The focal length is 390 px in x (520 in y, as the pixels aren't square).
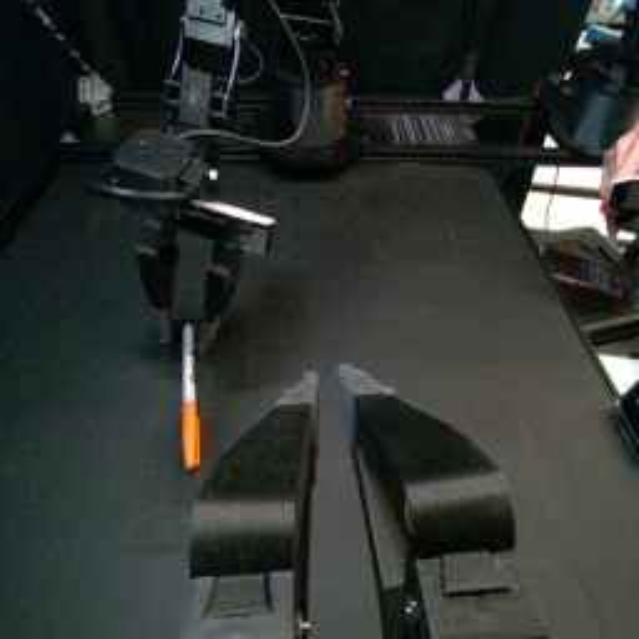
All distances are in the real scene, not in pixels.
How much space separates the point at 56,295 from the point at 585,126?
2.855 ft

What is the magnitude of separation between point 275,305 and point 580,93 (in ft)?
2.088

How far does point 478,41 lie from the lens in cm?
76.3

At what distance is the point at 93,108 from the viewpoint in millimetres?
786

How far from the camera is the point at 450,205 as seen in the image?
2.054 feet

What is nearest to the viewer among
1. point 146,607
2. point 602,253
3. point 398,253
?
point 146,607

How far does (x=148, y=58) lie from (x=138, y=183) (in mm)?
617

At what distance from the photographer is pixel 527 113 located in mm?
832

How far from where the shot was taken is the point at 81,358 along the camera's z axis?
430 millimetres

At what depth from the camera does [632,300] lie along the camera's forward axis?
0.766 meters

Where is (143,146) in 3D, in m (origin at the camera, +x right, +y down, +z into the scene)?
(-0.152, -0.115, 0.337)

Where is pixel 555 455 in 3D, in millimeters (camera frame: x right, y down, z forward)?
(232, 97, 380)

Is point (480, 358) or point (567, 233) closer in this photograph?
point (480, 358)

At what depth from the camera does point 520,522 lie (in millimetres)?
342

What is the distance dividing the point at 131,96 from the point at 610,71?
35.61 inches

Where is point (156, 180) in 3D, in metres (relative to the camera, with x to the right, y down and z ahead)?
(-0.133, -0.087, 0.318)

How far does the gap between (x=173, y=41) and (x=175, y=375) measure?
2.014 feet

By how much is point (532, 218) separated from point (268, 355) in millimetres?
853

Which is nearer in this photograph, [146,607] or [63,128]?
[146,607]

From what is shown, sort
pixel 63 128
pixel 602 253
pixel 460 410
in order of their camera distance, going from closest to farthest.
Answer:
pixel 460 410 → pixel 63 128 → pixel 602 253

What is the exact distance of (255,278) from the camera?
1.685 ft

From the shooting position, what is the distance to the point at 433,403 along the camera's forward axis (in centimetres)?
41.1

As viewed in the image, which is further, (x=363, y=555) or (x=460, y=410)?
(x=460, y=410)
